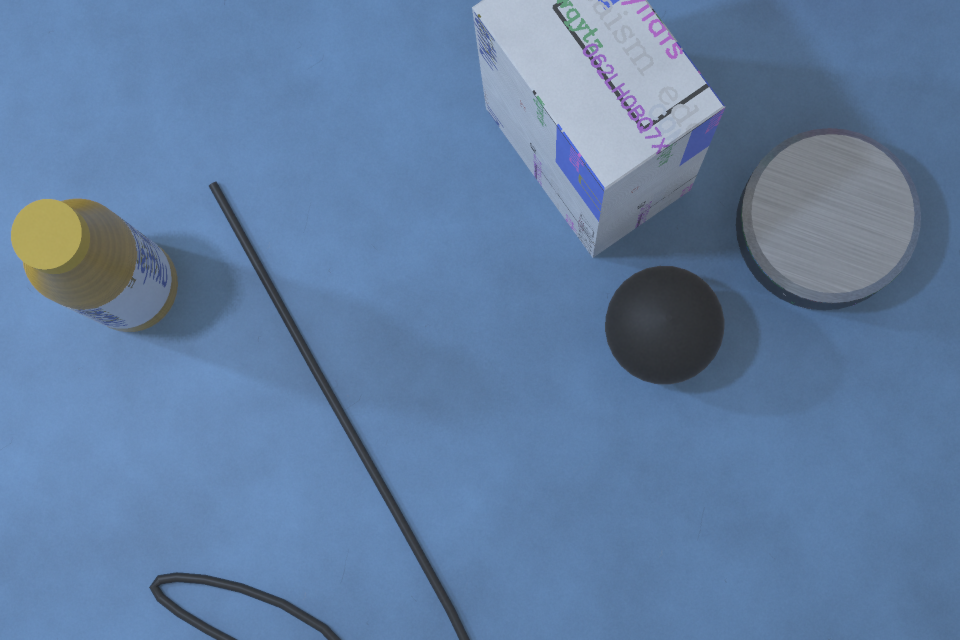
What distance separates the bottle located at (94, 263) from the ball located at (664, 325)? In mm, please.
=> 257 mm
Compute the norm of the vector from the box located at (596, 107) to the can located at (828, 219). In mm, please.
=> 174 mm
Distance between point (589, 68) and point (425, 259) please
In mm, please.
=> 189 mm
